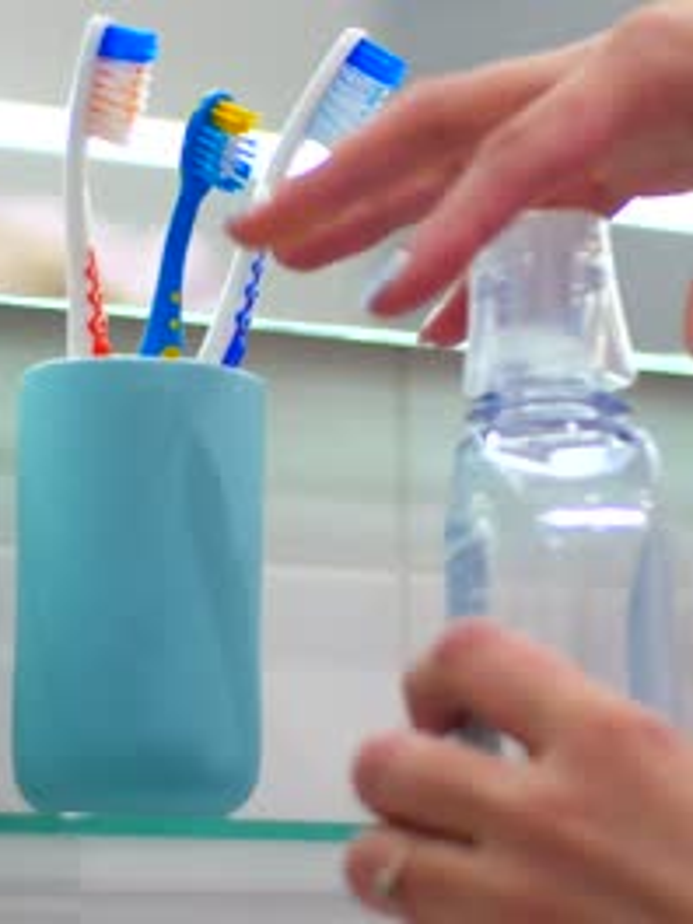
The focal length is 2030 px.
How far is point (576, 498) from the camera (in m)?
0.566
